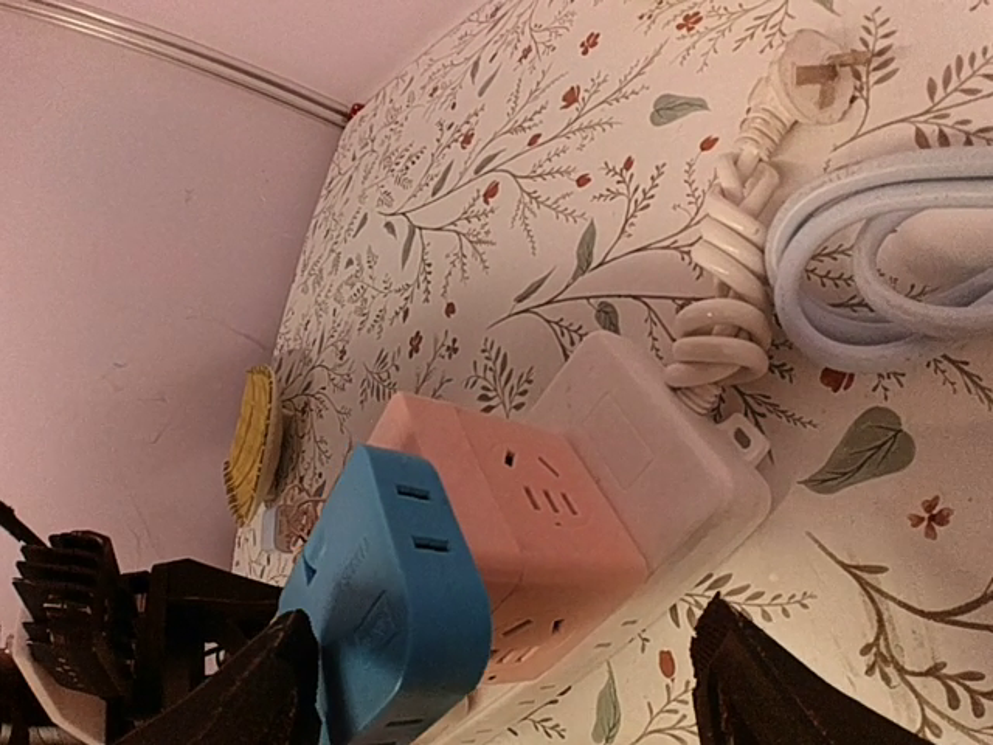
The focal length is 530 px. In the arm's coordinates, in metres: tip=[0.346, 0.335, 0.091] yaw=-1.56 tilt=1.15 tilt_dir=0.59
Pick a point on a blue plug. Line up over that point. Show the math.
Blue plug: pixel (384, 581)
Spot straight below the gripper: (716, 609)
Error right in the image ≈ 0.000 m
Error up in the image ≈ 0.011 m
Image right, in the arm's axes = (cos(yaw), sin(yaw)) = (cos(-1.56), sin(-1.56)) = (0.011, -1.000)
Image up, in the arm's axes = (-sin(yaw), cos(yaw)) = (1.000, 0.011)
Move = error right × image right + error up × image up = 0.000 × (0.011, -1.000) + 0.011 × (1.000, 0.011) = (0.011, 0.000) m
Target = tip + move = (0.346, 0.335) + (0.011, 0.000) = (0.357, 0.335) m
Length of the move = √(0.011² + 0.000²) = 0.011 m
Lined up already (within 0.02 m)? 0.011 < 0.02, so yes
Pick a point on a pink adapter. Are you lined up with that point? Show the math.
Pink adapter: pixel (560, 562)
Spot straight below the gripper: (716, 609)
Error right in the image ≈ -0.004 m
Error up in the image ≈ 0.016 m
Image right, in the arm's axes = (cos(yaw), sin(yaw)) = (cos(-1.56), sin(-1.56)) = (0.011, -1.000)
Image up, in the arm's axes = (-sin(yaw), cos(yaw)) = (1.000, 0.011)
Move = error right × image right + error up × image up = -0.004 × (0.011, -1.000) + 0.016 × (1.000, 0.011) = (0.016, 0.004) m
Target = tip + move = (0.346, 0.335) + (0.016, 0.004) = (0.362, 0.339) m
Length of the move = √(0.016² + 0.004²) = 0.016 m
Lined up (within 0.02 m)? 0.016 < 0.02, so yes
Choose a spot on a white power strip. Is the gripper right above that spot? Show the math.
White power strip: pixel (677, 474)
Spot straight below the gripper: (716, 609)
Error right in the image ≈ 0.011 m (measured parallel to the ground, though from here the point appears left of the landing spot)
Error up in the image ≈ 0.037 m
Image right, in the arm's axes = (cos(yaw), sin(yaw)) = (cos(-1.56), sin(-1.56)) = (0.011, -1.000)
Image up, in the arm's axes = (-sin(yaw), cos(yaw)) = (1.000, 0.011)
Move = error right × image right + error up × image up = 0.011 × (0.011, -1.000) + 0.037 × (1.000, 0.011) = (0.037, -0.011) m
Target = tip + move = (0.346, 0.335) + (0.037, -0.011) = (0.383, 0.324) m
Length of the move = √(0.037² + (-0.011)²) = 0.039 m
Lined up (within 0.02 m)? 0.039 ≥ 0.02, so no
